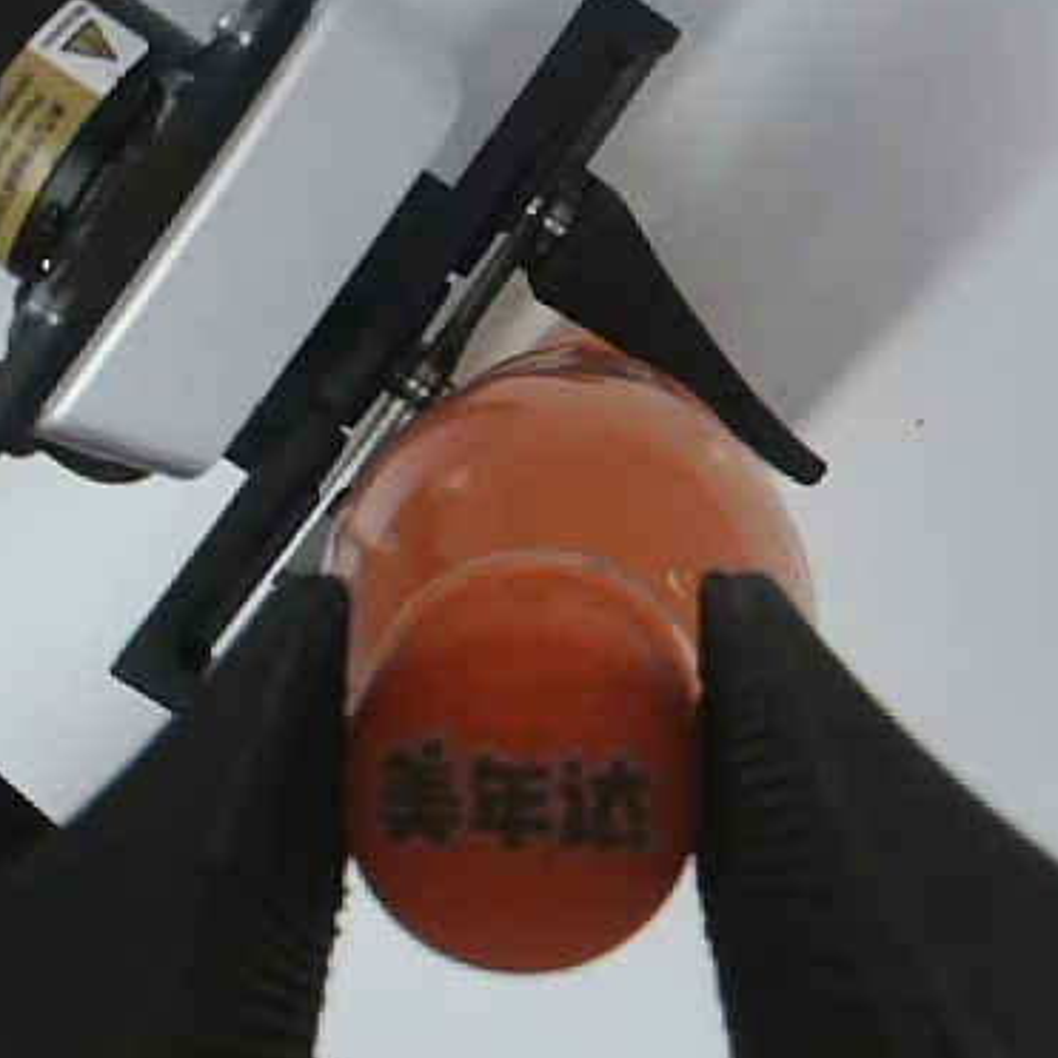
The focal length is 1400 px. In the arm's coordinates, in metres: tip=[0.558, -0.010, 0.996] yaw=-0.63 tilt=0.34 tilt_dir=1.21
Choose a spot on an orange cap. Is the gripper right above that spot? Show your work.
Orange cap: pixel (523, 788)
Spot straight below the gripper: (529, 685)
Error right in the image ≈ 0.001 m
Error up in the image ≈ -0.004 m
Image right, in the arm's axes = (cos(yaw), sin(yaw)) = (cos(-0.63), sin(-0.63)) = (0.808, -0.589)
Image up, in the arm's axes = (-sin(yaw), cos(yaw)) = (0.589, 0.808)
Move = error right × image right + error up × image up = 0.001 × (0.808, -0.589) + (-0.004) × (0.589, 0.808) = (-0.002, -0.004) m
Goal = tip + move = (0.558, -0.010) + (-0.002, -0.004) = (0.556, -0.014) m
Distance to move = √((-0.002)² + (-0.004)²) = 0.004 m
Lined up (within 0.02 m)? 0.004 < 0.02, so yes
